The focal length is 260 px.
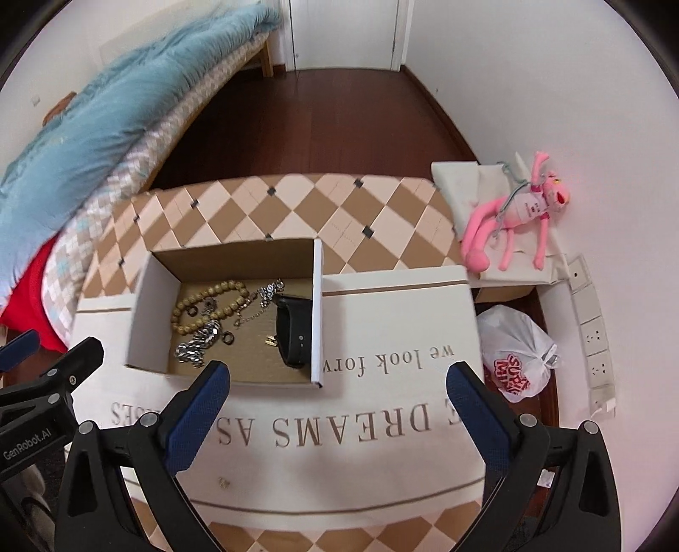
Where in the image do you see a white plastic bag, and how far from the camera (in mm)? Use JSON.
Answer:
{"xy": [516, 357], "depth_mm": 517}

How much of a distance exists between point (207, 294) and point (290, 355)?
13.8cm

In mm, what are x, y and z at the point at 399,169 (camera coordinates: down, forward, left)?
(-514, 1021, -269)

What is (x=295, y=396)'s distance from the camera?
23.3 centimetres

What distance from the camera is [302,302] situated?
222mm

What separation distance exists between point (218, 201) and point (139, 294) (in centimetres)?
18.8

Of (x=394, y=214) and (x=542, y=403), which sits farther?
(x=542, y=403)

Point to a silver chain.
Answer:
[197, 346]

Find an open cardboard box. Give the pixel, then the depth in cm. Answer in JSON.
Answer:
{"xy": [149, 314], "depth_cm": 21.3}

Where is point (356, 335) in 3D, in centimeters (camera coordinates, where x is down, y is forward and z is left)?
(4.6, 25.9, -1.9)

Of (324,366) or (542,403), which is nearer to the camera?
(324,366)

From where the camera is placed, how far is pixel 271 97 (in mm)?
1326

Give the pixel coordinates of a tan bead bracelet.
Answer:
(212, 306)

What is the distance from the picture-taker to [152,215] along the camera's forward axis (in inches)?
12.97

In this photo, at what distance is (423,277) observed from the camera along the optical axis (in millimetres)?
287

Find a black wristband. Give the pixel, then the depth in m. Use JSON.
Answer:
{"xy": [293, 331], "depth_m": 0.202}

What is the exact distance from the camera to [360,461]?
0.678ft

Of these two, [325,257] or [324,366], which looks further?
[325,257]

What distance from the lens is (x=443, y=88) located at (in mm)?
1073

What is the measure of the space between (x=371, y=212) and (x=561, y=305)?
67.0cm

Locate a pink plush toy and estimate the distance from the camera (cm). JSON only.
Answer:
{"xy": [514, 217], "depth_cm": 59.4}

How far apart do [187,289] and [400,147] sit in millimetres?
1155

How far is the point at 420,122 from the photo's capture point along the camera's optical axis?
3.936 ft
